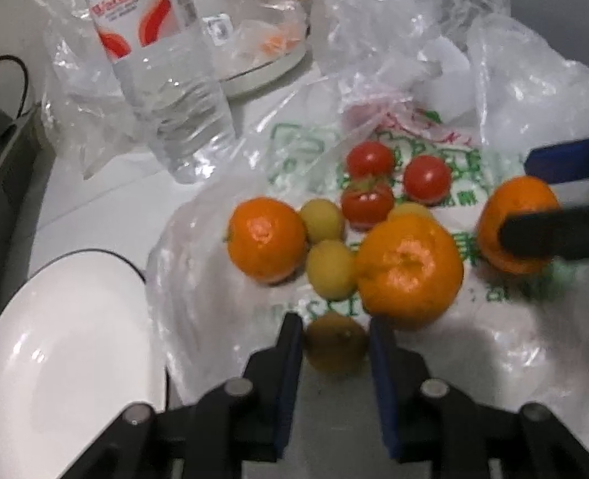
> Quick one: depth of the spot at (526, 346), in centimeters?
11.6 cm
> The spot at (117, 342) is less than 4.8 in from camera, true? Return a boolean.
false
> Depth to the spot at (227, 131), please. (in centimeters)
24.1 cm
